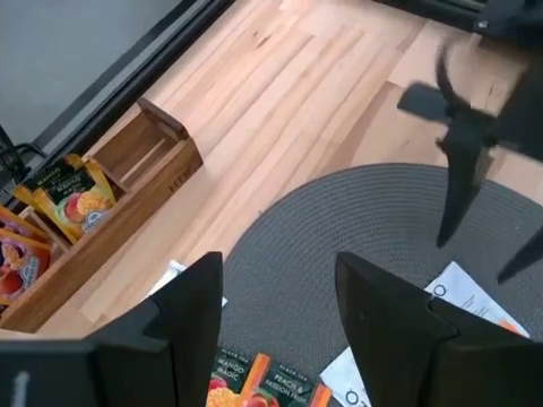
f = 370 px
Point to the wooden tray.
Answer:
(x=109, y=215)
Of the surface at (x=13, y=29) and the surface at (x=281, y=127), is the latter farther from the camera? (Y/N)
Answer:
N
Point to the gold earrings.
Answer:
not in view
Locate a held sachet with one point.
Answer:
no held sachet in view
